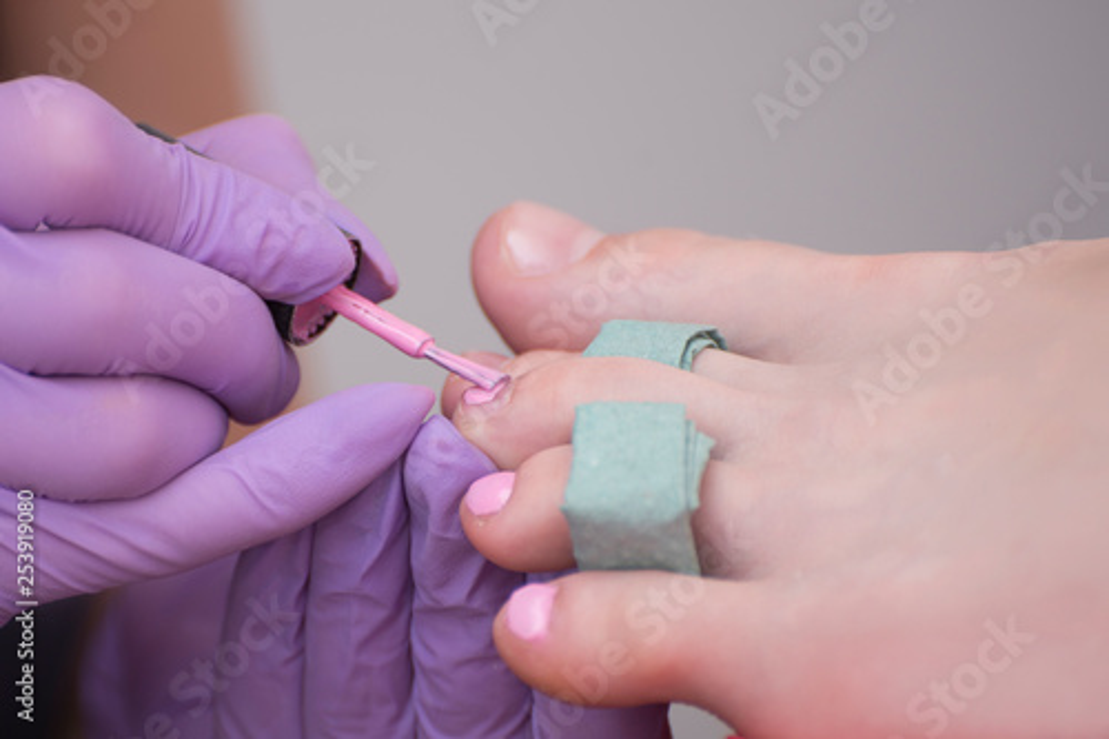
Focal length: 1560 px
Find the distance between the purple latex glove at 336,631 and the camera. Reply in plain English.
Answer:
In camera coordinates, the purple latex glove at 336,631 has a depth of 22.9 cm.
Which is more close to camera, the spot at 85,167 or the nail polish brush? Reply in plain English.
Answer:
Between the spot at 85,167 and the nail polish brush, the one closer to the camera is the spot at 85,167.
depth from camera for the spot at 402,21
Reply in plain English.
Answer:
The distance from the camera to the spot at 402,21 is 33.0 cm.
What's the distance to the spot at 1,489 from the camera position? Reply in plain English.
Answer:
The range from the camera to the spot at 1,489 is 20.9 cm.
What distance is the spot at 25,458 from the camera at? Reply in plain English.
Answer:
The spot at 25,458 is at a depth of 20.3 cm.
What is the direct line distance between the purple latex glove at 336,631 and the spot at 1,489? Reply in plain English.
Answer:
Going straight from the purple latex glove at 336,631 to the spot at 1,489 covers 5.2 cm.
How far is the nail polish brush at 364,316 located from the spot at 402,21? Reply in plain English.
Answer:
The nail polish brush at 364,316 and the spot at 402,21 are 11.6 cm apart.
